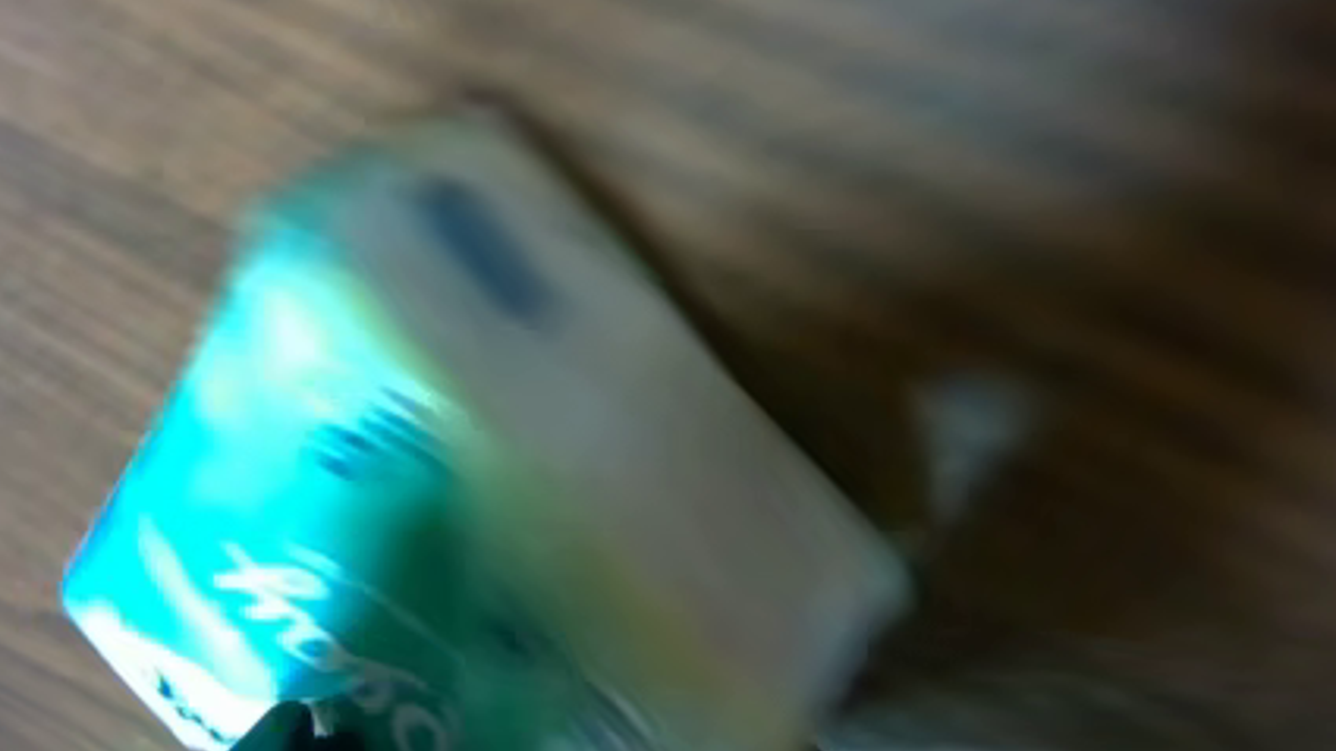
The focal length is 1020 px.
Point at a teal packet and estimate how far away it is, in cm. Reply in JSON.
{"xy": [473, 529], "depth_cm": 7.5}
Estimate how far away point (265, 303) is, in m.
0.079
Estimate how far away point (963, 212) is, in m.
0.067
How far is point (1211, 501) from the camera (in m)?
0.068
